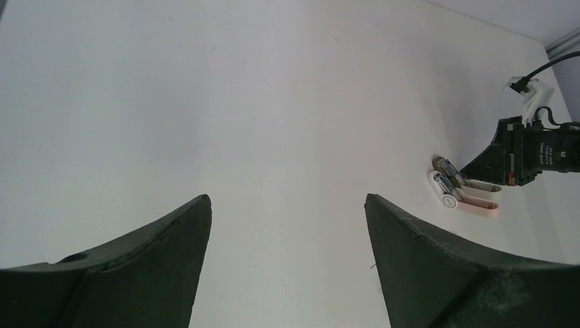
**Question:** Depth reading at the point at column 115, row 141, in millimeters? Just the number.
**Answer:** 342

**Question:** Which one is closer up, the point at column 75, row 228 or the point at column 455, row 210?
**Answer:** point at column 75, row 228

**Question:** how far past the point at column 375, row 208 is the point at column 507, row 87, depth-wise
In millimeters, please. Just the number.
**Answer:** 294

